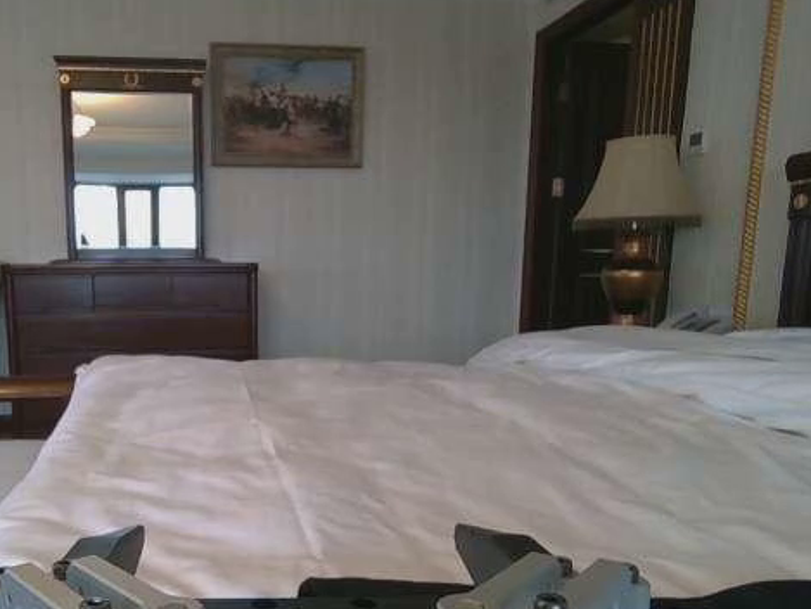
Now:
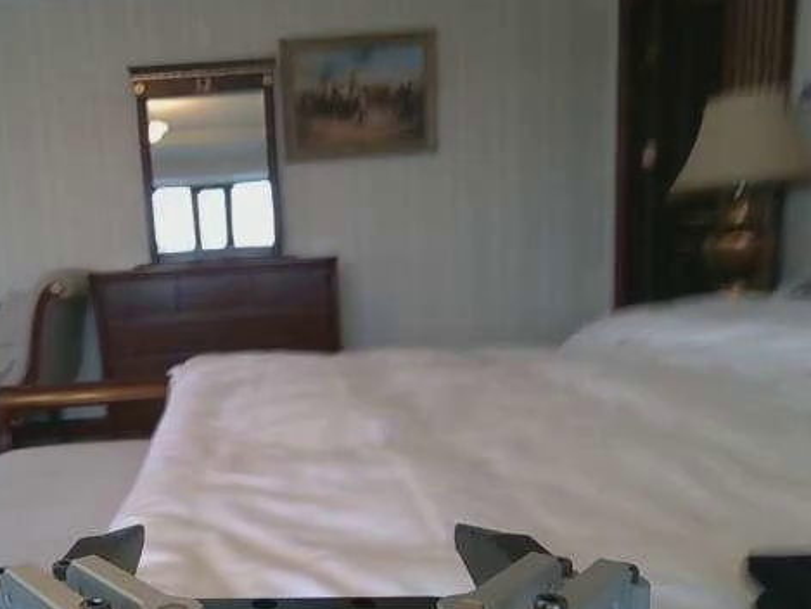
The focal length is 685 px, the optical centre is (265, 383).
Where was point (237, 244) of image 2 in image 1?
[159, 245]
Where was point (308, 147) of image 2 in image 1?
[235, 153]
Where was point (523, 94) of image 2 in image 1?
[444, 118]
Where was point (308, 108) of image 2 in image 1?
[237, 113]
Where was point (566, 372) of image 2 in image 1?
[465, 388]
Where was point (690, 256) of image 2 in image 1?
[589, 285]
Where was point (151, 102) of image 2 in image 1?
[76, 95]
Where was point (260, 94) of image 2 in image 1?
[188, 95]
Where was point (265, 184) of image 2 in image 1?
[190, 186]
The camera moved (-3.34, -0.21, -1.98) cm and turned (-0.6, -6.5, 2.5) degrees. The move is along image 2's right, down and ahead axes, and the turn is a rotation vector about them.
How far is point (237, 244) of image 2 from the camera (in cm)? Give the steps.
Same point in image 1: (159, 245)
Lens distortion: small
With the camera's turn undone = (159, 245) rotated by (0.6, 6.5, -2.5) degrees = (231, 242)
Parallax in x = 231 - 237 = -6 px, too small to triangulate
Estimated depth ≈ 359.2 cm
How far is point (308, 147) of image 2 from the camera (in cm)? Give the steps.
Same point in image 1: (235, 153)
Lens distortion: small
With the camera's turn undone = (235, 153) rotated by (0.6, 6.5, -2.5) degrees = (303, 145)
Parallax in x = 303 - 308 = -5 px, too small to triangulate
Estimated depth ≈ 353.4 cm
